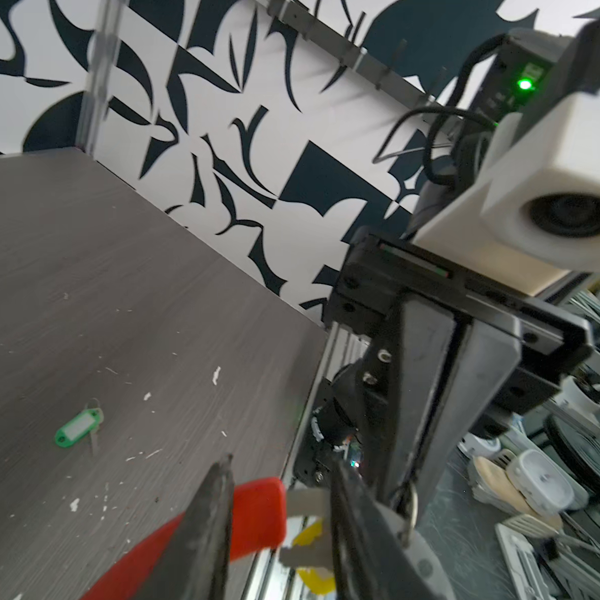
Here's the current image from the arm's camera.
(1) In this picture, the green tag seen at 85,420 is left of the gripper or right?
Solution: left
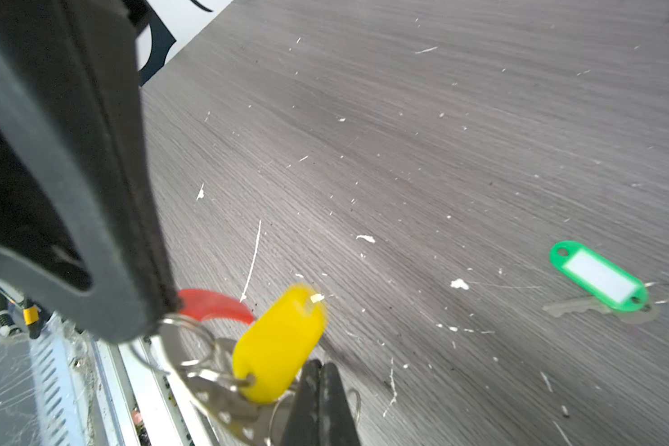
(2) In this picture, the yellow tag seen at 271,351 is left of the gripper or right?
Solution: left
